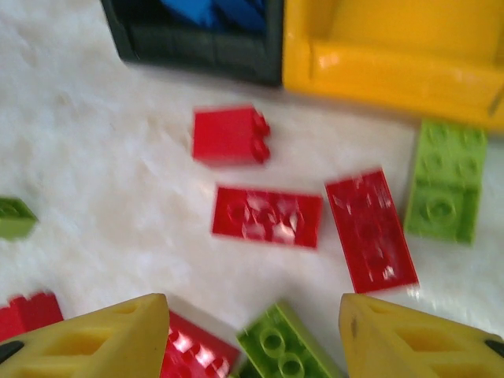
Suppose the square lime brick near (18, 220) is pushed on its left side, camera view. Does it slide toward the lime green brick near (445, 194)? yes
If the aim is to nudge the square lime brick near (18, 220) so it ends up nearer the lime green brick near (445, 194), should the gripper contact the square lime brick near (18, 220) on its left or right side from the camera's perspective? left
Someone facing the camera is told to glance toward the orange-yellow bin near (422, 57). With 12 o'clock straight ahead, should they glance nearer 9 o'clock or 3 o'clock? 9 o'clock
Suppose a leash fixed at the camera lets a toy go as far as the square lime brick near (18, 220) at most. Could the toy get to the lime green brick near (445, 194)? yes
